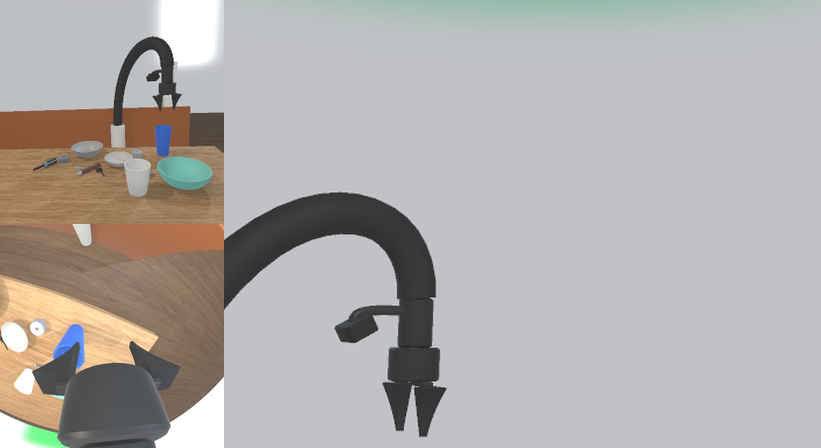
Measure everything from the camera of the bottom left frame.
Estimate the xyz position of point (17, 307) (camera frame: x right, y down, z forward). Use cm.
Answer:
(-26.4, -8.3, 25.7)

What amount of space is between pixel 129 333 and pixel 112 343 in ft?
0.191

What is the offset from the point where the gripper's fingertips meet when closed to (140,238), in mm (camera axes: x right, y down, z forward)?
(158, -474, 279)

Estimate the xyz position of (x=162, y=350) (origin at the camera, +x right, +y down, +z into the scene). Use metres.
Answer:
(0.638, 0.179, 1.441)

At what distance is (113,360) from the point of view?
0.390m

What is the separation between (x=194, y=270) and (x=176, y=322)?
2.100 ft

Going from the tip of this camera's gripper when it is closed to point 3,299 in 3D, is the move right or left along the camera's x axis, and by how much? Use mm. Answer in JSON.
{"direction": "left", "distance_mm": 300}

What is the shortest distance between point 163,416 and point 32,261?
1.235m

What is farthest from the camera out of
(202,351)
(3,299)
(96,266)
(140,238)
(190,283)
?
(202,351)

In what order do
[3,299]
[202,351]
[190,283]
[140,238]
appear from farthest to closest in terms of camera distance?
1. [202,351]
2. [190,283]
3. [140,238]
4. [3,299]

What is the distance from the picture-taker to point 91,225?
1.499 feet

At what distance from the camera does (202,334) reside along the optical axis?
1424 millimetres

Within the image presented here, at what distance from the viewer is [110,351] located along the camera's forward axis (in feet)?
1.212

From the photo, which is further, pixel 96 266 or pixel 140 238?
pixel 96 266

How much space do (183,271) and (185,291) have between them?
0.216 m

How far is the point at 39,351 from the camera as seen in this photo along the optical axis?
13.33 inches

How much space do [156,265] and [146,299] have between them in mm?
352

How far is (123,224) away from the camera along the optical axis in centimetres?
35.3

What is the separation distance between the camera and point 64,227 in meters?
0.573

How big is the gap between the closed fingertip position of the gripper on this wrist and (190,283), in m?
1.387

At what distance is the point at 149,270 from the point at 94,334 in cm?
95.1

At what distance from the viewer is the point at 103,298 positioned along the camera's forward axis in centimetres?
104.4

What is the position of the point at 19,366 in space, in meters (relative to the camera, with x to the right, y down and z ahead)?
(-0.357, 0.123, 0.362)

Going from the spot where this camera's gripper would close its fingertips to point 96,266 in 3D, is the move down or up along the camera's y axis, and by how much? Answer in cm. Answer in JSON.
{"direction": "up", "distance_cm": 59.7}

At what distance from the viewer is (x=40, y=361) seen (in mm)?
358
